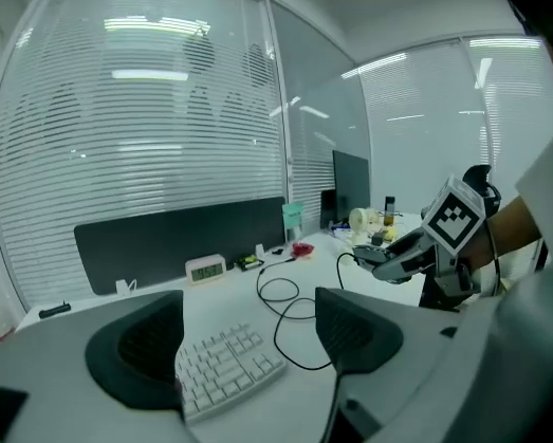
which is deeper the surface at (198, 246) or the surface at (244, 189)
surface at (244, 189)
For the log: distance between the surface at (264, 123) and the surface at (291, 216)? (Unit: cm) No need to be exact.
48
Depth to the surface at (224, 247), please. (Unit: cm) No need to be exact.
60
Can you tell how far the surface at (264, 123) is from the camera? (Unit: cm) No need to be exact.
71
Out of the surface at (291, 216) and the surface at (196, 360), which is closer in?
surface at (196, 360)
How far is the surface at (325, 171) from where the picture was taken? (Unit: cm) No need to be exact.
106
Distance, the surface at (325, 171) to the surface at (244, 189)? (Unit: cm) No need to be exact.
63
